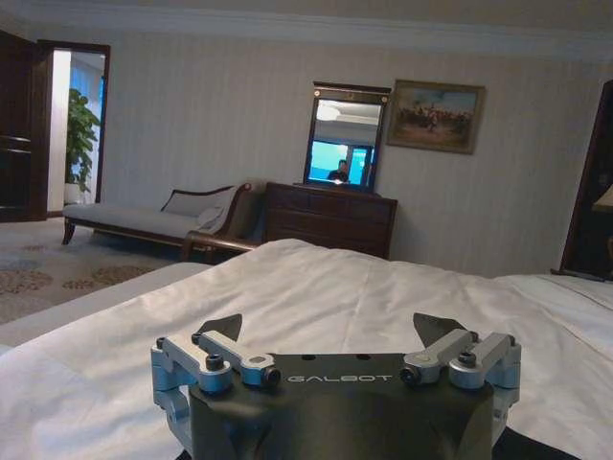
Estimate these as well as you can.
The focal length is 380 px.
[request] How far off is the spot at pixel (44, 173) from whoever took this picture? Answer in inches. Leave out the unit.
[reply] 170.1
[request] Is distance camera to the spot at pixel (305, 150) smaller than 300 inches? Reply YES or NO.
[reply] YES
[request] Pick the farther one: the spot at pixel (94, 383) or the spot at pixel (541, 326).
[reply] spot at pixel (541, 326)
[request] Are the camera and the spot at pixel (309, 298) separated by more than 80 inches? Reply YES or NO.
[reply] NO
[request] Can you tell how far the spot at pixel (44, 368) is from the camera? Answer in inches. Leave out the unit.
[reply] 19.3
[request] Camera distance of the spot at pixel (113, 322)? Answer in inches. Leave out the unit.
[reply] 25.5
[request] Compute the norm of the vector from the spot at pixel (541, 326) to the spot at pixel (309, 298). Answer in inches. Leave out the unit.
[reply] 24.6
